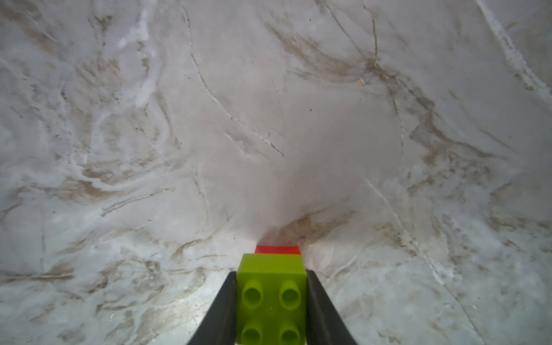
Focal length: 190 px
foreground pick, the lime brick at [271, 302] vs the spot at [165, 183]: the lime brick at [271, 302]
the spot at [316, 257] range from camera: 14cm
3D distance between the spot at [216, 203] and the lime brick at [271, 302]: 8cm
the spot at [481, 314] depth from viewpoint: 14cm
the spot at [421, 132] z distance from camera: 14cm
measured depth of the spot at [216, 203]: 14cm
